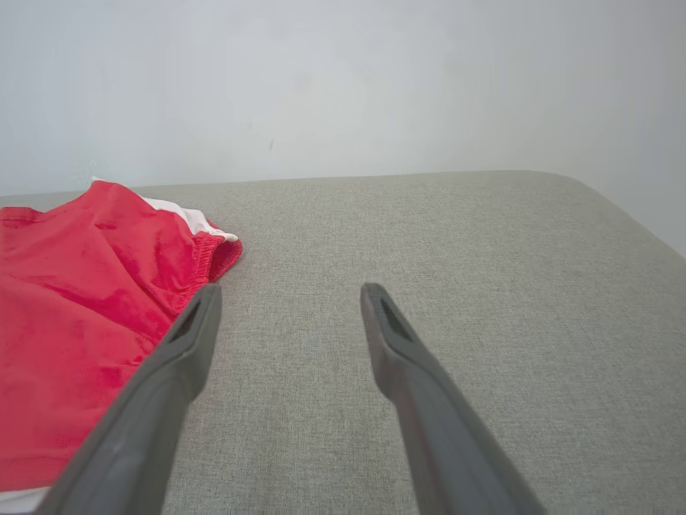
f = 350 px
The spot at (369, 84) sits 53.2 cm from the camera.
The distance from the camera to the spot at (299, 91) is 53.2 cm.
Measured from the camera, the spot at (453, 51) is 51.3 cm away.
From the lens, the spot at (326, 393) is about 20.4 cm away.
The distance between the lens and the spot at (349, 169) is 60.6 cm.
The picture puts the spot at (218, 20) at a depth of 47.4 cm.
Relative to the camera, the spot at (58, 57) sits at a depth of 48.4 cm.
A straight line from the spot at (453, 51) to the spot at (349, 169) would be 22.4 cm long.
